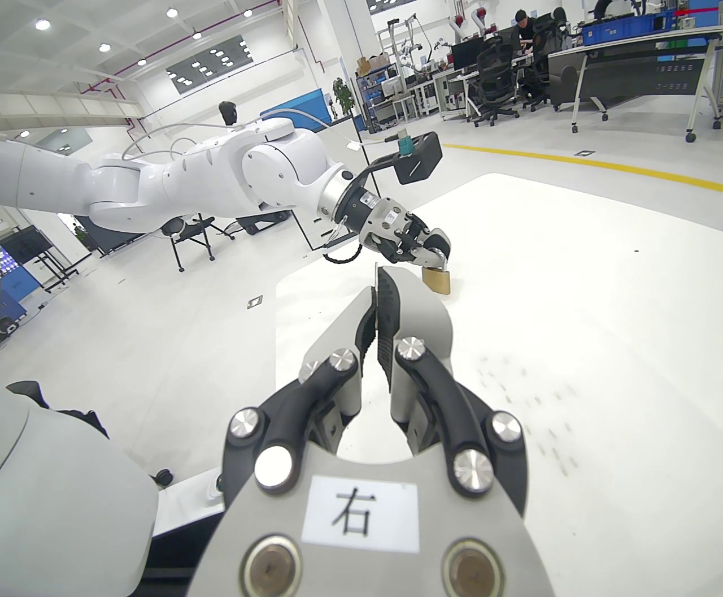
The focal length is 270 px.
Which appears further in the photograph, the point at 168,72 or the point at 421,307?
the point at 168,72

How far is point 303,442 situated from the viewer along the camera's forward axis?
0.065 m

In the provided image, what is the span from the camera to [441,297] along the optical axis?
38.5 centimetres

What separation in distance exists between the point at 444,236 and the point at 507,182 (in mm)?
335

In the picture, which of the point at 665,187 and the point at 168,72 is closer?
the point at 665,187

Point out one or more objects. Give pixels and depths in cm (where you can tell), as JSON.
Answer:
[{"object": "key", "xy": [375, 276]}, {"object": "padlock", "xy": [439, 280], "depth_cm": 37.8}]

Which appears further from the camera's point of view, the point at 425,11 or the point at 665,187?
the point at 425,11

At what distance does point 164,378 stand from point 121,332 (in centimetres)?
153.6

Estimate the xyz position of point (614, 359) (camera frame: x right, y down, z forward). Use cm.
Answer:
(21.9, 6.2, 23.5)

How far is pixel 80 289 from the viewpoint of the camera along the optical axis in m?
4.306

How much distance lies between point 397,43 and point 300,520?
685.8 centimetres

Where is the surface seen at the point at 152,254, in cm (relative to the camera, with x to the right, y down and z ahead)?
(-387.5, -63.8, 460.5)

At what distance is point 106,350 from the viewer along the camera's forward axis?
2587 mm

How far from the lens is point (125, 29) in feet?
11.301

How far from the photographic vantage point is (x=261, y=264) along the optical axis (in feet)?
9.400

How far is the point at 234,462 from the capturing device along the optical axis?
0.062 meters

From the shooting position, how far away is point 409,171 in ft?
0.933
